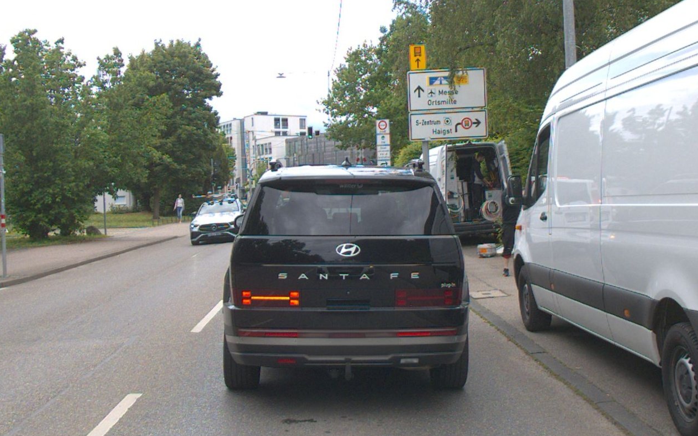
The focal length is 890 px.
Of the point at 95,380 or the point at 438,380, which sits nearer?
the point at 438,380

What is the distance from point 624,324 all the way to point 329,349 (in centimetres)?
221

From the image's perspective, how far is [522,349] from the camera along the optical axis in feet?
28.9

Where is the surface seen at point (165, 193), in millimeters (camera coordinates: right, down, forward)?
(-14818, -1894, 71993)

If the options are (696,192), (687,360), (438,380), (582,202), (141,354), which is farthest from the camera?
(141,354)

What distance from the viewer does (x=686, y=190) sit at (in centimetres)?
534

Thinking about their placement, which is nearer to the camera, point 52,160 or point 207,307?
point 207,307

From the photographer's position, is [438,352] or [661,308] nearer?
[661,308]

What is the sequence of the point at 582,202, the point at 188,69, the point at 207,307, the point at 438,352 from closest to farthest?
the point at 438,352 < the point at 582,202 < the point at 207,307 < the point at 188,69

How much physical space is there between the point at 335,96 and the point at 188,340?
5362 cm

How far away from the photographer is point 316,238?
6066mm

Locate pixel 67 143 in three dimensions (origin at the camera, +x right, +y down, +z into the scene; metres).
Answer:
(-10.13, -2.55, 31.99)

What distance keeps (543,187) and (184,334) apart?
163 inches

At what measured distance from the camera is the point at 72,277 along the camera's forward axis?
1977 centimetres

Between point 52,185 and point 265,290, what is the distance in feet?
93.0

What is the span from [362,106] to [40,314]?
51.7 m

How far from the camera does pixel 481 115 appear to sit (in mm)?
22742

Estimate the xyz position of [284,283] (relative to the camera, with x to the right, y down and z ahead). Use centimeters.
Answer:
(-44, 42, 607)

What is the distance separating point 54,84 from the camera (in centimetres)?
3238

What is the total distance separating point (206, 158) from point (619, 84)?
6556 cm

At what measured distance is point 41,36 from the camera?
3062 centimetres

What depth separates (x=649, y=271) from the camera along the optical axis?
19.4ft

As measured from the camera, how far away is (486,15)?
2058 centimetres
